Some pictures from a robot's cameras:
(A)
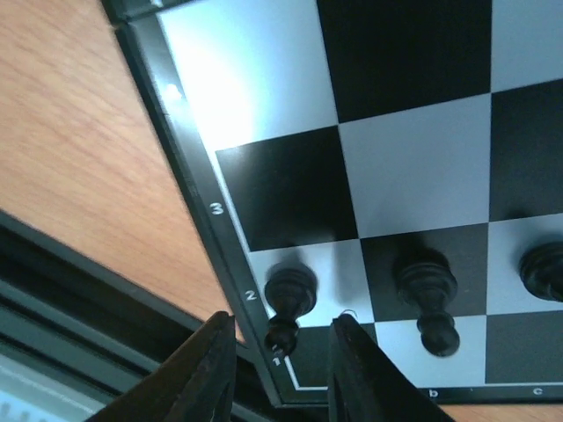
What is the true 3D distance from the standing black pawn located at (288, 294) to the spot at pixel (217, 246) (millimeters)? 25
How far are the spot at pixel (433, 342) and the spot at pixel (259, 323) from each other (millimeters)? 57
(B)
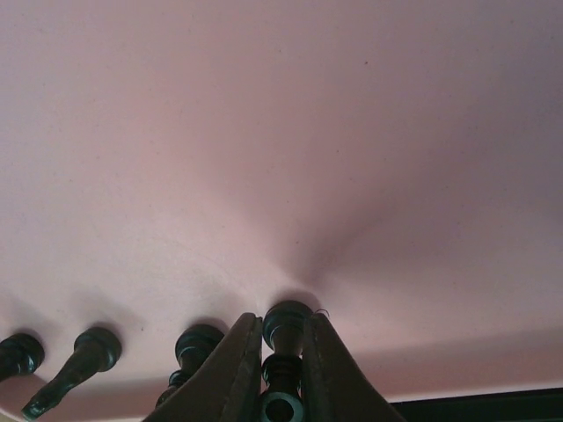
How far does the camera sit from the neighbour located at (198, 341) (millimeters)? 121
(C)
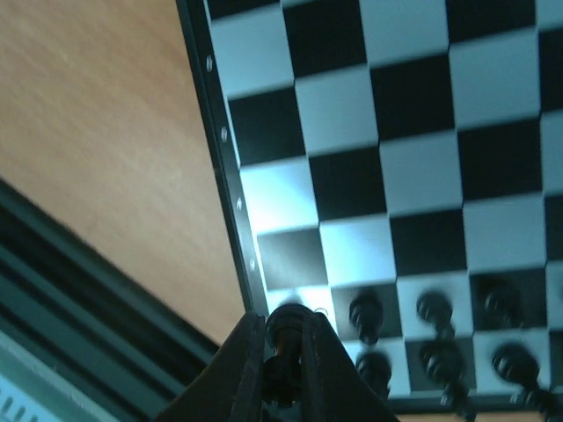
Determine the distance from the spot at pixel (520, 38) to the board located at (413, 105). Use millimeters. 45
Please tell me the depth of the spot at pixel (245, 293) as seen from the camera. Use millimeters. 178
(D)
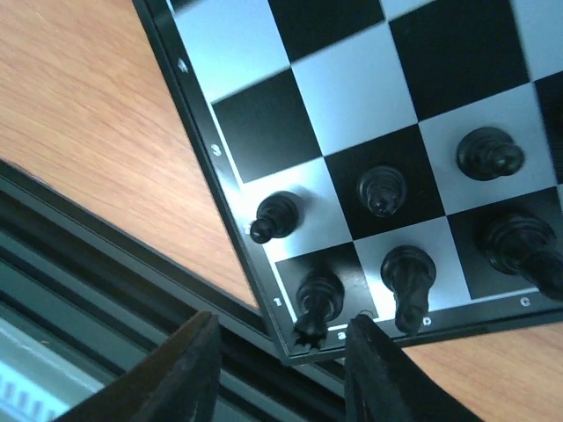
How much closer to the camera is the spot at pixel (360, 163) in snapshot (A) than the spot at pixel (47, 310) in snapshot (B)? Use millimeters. 53
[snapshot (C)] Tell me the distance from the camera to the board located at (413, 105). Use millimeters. 144
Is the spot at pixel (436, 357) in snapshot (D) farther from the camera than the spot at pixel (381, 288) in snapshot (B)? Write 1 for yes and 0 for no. 1
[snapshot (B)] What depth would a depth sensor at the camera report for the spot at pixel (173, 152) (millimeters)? 110
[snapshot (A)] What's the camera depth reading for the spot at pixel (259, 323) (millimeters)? 115
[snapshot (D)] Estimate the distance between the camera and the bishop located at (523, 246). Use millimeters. 98
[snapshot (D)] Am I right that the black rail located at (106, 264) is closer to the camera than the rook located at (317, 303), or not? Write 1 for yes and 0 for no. 0
